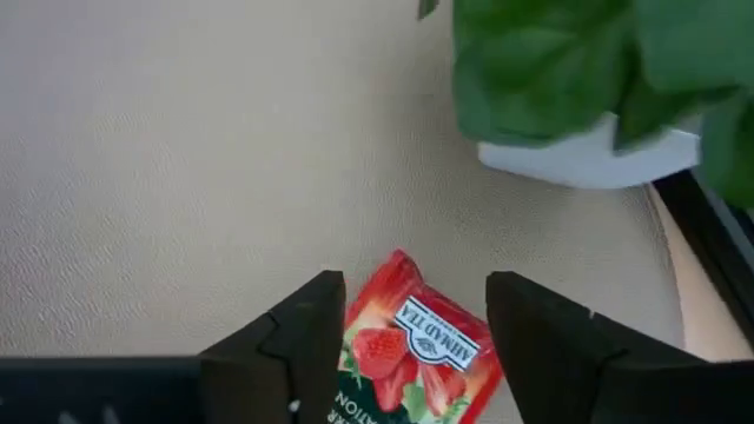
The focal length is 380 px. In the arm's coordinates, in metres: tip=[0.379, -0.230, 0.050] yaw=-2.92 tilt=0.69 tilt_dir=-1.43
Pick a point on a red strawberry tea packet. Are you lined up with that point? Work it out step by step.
Red strawberry tea packet: pixel (411, 348)
Spot straight below the gripper: (400, 294)
Offset right in the picture ≈ 0.005 m
Offset up in the picture ≈ -0.020 m
Picture right, in the arm's axes = (cos(yaw), sin(yaw)) = (cos(-2.92), sin(-2.92)) = (-0.976, -0.220)
Picture up, in the arm's axes = (-sin(yaw), cos(yaw)) = (0.220, -0.976)
Move = offset right * picture right + offset up * picture up = 0.005 * (-0.976, -0.220) + (-0.020) * (0.220, -0.976) = (-0.009, 0.018) m
Target = tip + move = (0.379, -0.230) + (-0.009, 0.018) = (0.370, -0.212) m
Length of the move = sqrt((-0.009)^2 + 0.018^2) = 0.02012 m
Lined up (within 0.02 m)? 0.02012 >= 0.02, so no
